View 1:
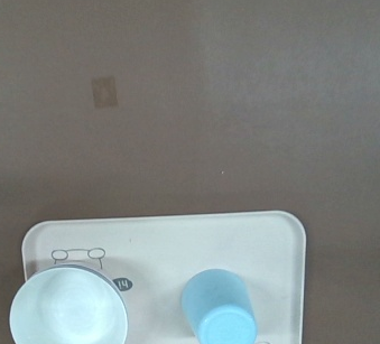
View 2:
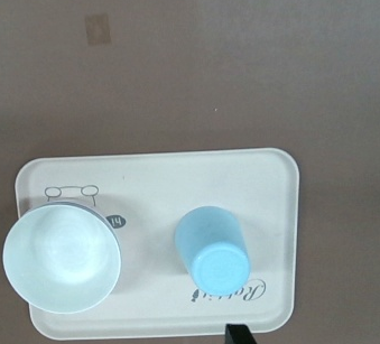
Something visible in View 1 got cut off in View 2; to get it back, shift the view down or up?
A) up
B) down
A
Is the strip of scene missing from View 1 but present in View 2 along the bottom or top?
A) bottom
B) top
A
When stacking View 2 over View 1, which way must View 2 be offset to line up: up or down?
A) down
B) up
A
